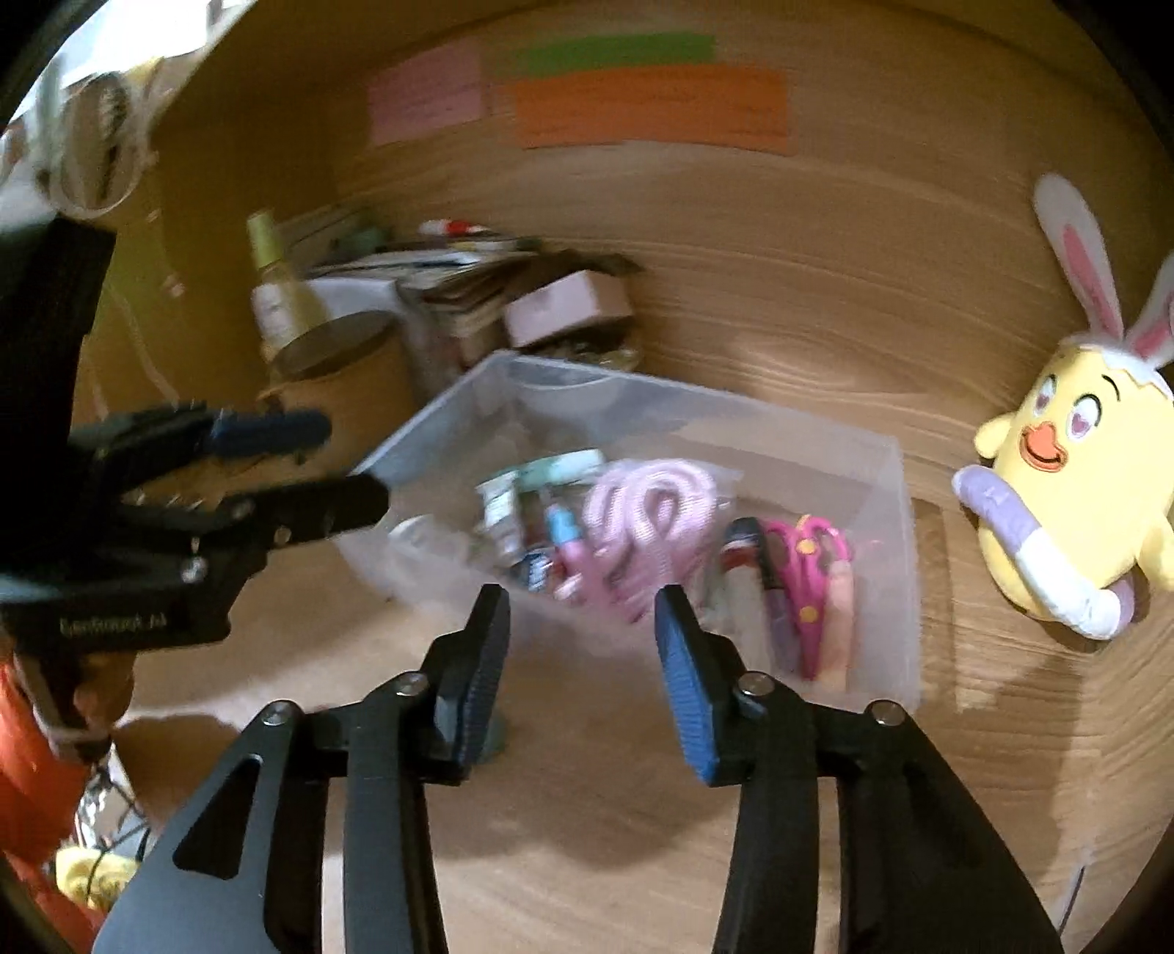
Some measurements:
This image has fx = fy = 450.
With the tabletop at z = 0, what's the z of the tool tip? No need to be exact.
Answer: The fingertips are 0.09 m off the tabletop.
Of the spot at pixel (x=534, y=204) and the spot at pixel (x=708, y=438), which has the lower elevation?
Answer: Of the spot at pixel (x=534, y=204) and the spot at pixel (x=708, y=438), the spot at pixel (x=708, y=438) is lower.
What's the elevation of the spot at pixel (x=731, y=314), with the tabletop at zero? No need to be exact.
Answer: The spot at pixel (x=731, y=314) is 0.08 m above the tabletop.
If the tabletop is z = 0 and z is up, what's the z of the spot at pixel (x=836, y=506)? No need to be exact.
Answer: Relative to the tabletop, the height of the spot at pixel (x=836, y=506) is 0.02 m.
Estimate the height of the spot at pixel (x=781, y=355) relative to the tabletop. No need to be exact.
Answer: The spot at pixel (x=781, y=355) is 0.06 m above the tabletop.
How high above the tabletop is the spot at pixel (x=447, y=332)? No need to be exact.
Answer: Relative to the tabletop, the height of the spot at pixel (x=447, y=332) is 0.09 m.
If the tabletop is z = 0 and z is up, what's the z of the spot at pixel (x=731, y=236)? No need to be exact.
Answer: Measured up from the tabletop, the spot at pixel (x=731, y=236) is at 0.14 m.
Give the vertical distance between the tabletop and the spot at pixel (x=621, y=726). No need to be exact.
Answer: The spot at pixel (x=621, y=726) is 0.00 m above the tabletop.
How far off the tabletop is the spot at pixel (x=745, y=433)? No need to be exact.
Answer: Measured up from the tabletop, the spot at pixel (x=745, y=433) is at 0.05 m.
